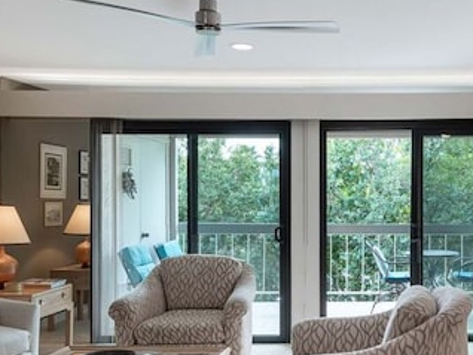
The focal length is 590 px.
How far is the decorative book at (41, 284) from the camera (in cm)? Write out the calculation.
Edges: (20, 282), (66, 282)
Actual size ≈ 36.2 cm
Apparent size = 66 - 20 = 46 px
Depth = focal length * actual size / apparent size = 590 * 36.2 / 46 = 464.3 cm
